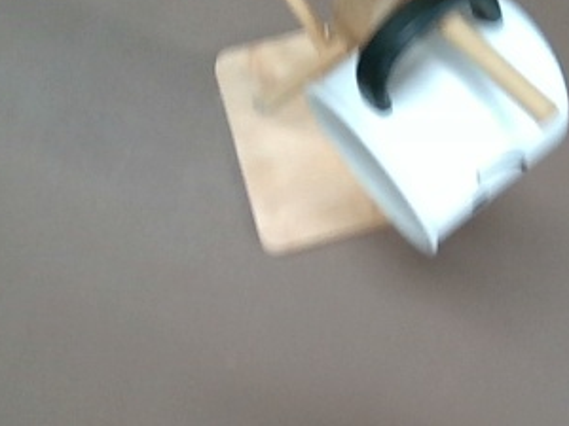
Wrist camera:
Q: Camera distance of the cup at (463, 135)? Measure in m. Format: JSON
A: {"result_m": 0.30}
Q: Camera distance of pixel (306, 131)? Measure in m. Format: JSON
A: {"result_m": 0.59}
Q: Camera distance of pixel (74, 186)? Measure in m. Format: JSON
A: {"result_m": 0.59}
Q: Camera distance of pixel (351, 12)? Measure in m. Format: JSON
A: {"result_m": 0.33}
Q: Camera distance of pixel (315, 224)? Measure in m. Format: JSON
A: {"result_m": 0.58}
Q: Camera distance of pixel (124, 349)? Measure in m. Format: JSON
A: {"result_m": 0.58}
